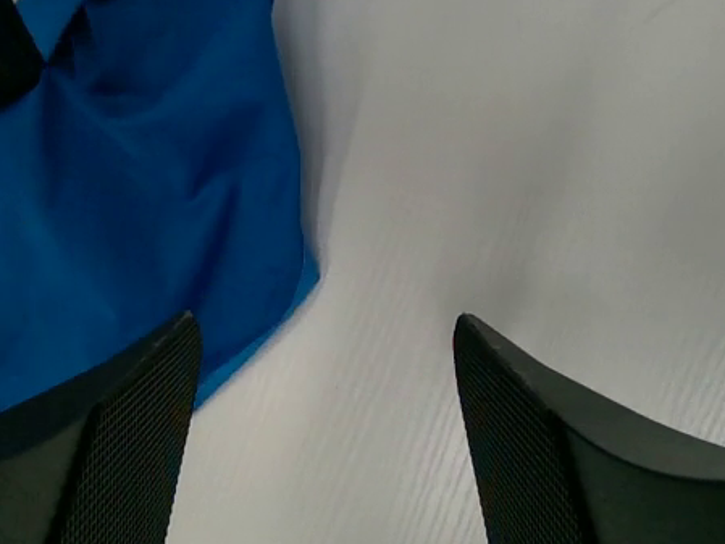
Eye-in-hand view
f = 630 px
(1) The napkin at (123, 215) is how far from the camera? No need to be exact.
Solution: Depth: 330 millimetres.
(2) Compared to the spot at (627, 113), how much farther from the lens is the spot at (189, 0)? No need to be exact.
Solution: Something like 49 millimetres.
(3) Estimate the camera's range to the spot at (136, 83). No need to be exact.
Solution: The spot at (136, 83) sits about 329 millimetres away.
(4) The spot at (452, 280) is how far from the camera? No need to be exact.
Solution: The camera is 299 millimetres from the spot at (452, 280).
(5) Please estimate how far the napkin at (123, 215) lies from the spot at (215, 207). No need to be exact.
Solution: About 55 millimetres apart.
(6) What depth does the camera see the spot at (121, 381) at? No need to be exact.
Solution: The depth is 99 millimetres.
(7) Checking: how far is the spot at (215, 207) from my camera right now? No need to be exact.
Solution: I'd say 316 millimetres.
